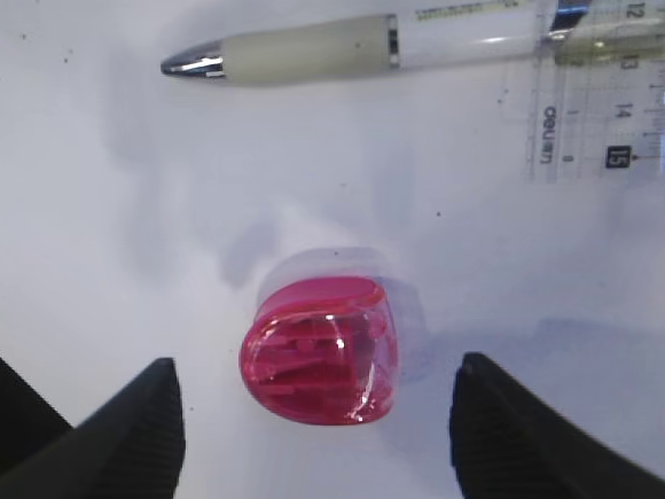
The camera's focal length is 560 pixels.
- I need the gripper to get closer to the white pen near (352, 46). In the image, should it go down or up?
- Up.
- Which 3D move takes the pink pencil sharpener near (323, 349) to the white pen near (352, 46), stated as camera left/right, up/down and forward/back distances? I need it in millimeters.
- Right: 6 mm, then up: 71 mm, then back: 16 mm.
